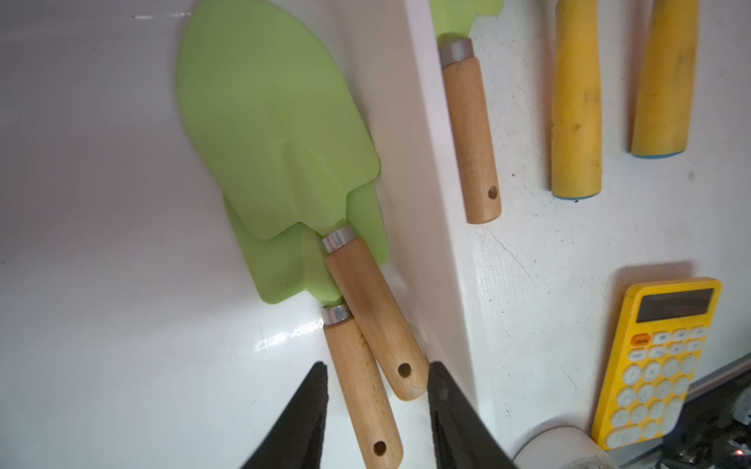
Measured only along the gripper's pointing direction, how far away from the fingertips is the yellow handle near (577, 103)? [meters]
The yellow handle near (577, 103) is 0.093 meters ahead.
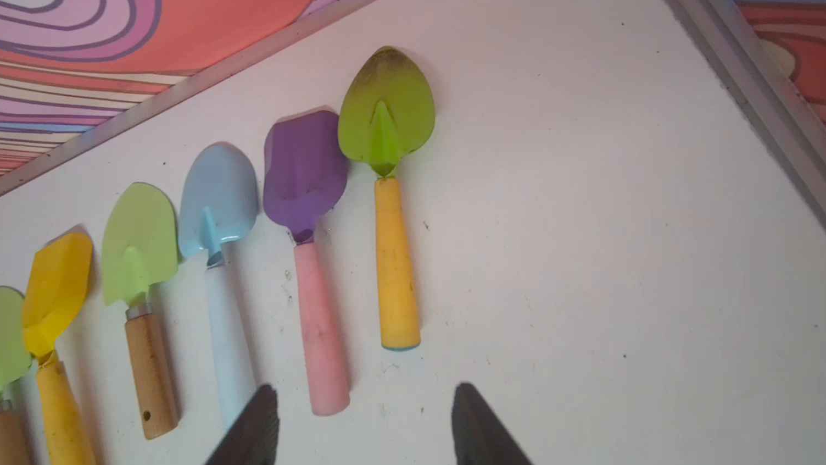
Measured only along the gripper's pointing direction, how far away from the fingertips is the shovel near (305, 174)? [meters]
The shovel near (305, 174) is 0.183 meters ahead.
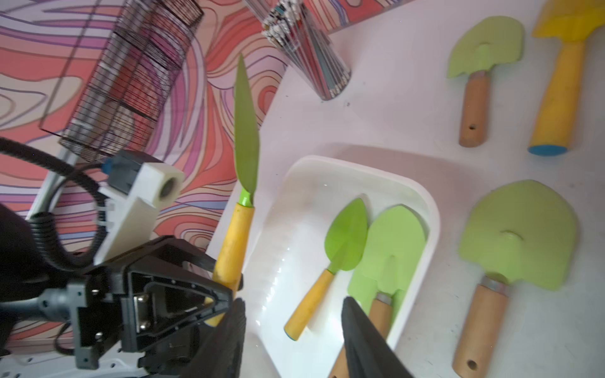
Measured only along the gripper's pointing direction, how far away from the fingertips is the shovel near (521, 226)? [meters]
The shovel near (521, 226) is 0.105 meters ahead.
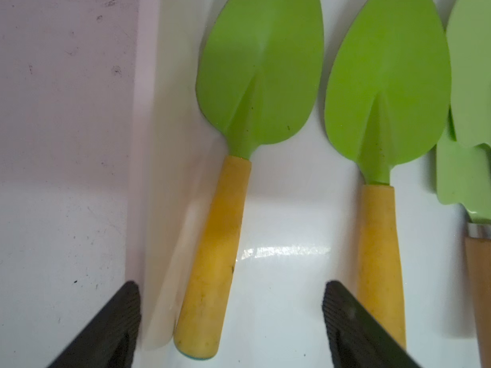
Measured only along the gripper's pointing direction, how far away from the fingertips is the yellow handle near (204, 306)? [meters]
The yellow handle near (204, 306) is 0.025 meters ahead.
